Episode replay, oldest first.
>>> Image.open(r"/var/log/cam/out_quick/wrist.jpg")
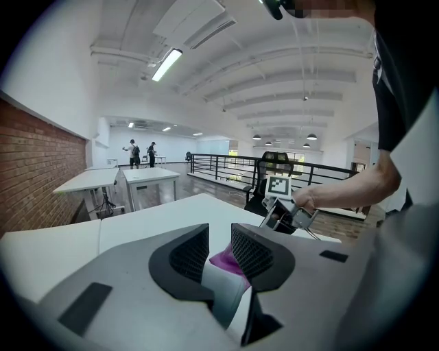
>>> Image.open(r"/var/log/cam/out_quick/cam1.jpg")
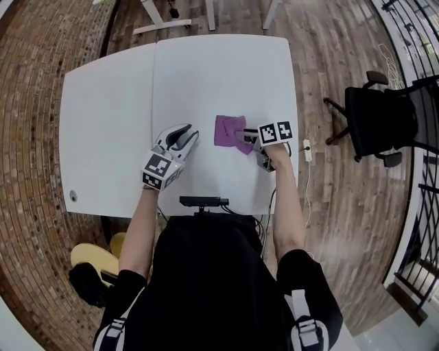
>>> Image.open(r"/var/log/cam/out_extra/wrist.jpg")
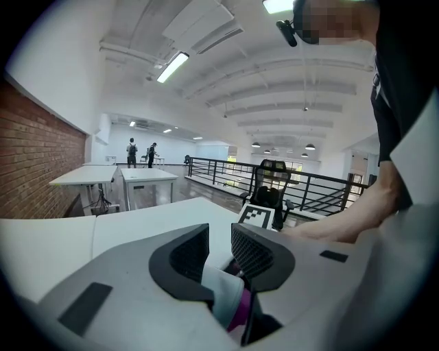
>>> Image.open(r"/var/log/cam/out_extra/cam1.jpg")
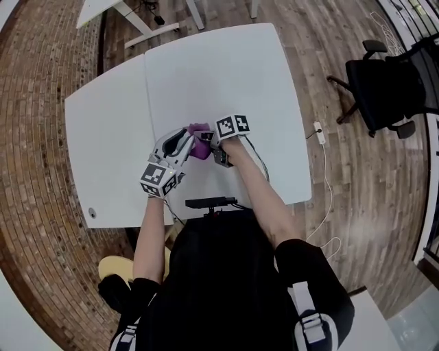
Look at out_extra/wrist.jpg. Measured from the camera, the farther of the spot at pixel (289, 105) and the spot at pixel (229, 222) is the spot at pixel (289, 105).
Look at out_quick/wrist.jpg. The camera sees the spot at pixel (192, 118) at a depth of 3.9 m.
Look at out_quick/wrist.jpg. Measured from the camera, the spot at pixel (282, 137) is 5.5 m away.
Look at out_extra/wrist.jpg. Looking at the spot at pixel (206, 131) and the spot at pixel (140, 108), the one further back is the spot at pixel (206, 131).
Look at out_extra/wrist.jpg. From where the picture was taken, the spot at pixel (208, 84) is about 2.6 m away.
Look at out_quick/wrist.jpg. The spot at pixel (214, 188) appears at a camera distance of 3.0 m.
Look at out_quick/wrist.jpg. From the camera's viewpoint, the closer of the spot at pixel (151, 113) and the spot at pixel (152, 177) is the spot at pixel (152, 177).
